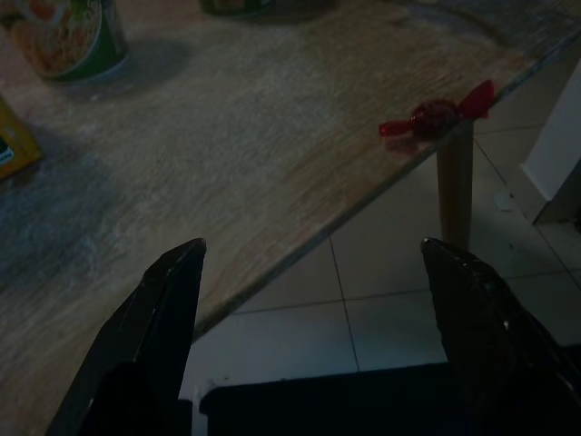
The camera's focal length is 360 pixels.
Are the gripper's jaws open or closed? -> The gripper's jaws are open.
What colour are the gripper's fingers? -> Black
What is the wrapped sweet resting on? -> The table, near its edge
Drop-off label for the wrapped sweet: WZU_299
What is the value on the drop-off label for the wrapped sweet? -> WZU_299
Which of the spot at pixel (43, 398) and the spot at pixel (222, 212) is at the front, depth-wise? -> the spot at pixel (43, 398)
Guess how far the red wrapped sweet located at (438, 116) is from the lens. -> 23.2cm
